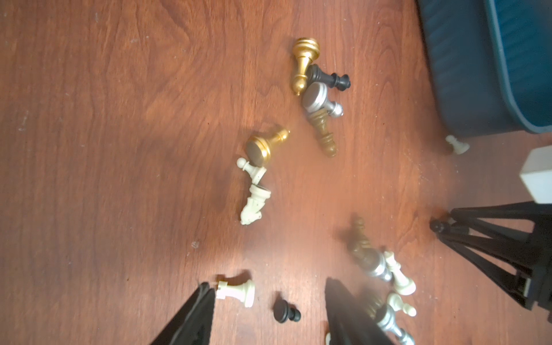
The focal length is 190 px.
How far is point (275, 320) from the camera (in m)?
0.167
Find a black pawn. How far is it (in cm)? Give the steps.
Location: (286, 313)
Opposite edges: (274, 305), (295, 321)
Size in pixels = √((295 − 274)² + (321 − 305)²) = 26 px
True size ≈ 2.2 cm
Depth = focal length × true size / size in pixels = 190 × 2.2 / 26 = 16.1 cm
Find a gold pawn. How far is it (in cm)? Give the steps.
Location: (319, 118)
Opposite edges: (316, 111), (328, 156)
Size in pixels = √((328 − 316)² + (156 − 111)²) = 47 px
True size ≈ 4.2 cm
Depth = focal length × true size / size in pixels = 190 × 4.2 / 47 = 17.0 cm
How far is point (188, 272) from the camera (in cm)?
14.7
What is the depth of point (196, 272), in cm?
14.9
